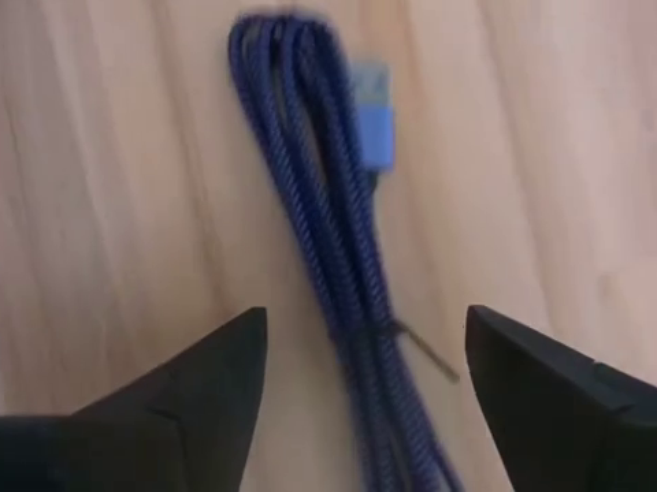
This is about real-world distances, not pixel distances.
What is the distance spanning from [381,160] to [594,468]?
0.267 feet

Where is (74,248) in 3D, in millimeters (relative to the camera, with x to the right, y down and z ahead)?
(-59, 1, 103)

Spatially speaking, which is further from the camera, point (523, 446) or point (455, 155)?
point (455, 155)

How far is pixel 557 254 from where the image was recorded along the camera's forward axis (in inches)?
5.37

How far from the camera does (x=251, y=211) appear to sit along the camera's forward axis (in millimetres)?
113

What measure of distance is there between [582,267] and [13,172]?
0.517 feet

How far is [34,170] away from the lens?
10.1 centimetres

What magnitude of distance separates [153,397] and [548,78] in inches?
5.44

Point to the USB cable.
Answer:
(333, 220)

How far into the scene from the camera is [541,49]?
0.135m

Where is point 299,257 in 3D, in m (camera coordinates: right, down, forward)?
(-0.008, 0.003, 0.116)

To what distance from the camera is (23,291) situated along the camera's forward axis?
0.100 meters

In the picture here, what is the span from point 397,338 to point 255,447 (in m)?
0.047

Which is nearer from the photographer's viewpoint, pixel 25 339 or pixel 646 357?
pixel 25 339

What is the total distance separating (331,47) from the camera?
0.112 m

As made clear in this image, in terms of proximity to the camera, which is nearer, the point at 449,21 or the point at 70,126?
the point at 70,126

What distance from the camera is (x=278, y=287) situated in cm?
11.5

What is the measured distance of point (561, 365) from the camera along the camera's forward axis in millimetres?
75
